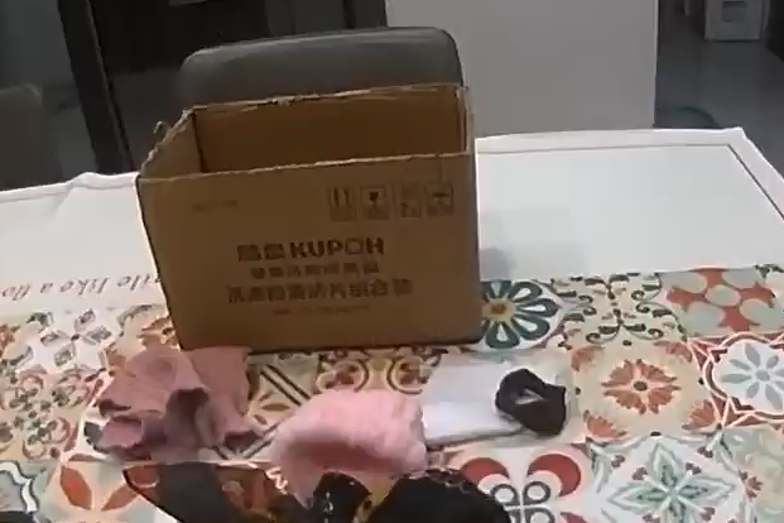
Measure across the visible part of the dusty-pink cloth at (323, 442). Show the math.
True size ≈ 8.9 cm
Endpoints: (267, 453), (420, 426)
Size in pixels = √((420 − 267)² + (453 − 426)²) = 155 px
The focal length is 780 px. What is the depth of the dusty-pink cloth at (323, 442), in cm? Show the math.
Distance = focal length × true size / size in pixels = 780 × 8.9 / 155 = 44.8 cm
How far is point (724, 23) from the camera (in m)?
3.456
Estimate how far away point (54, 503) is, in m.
0.456
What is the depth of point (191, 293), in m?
0.535
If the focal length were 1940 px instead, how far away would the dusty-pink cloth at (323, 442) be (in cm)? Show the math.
Distance = focal length × true size / size in pixels = 1940 × 8.9 / 155 = 111.4 cm
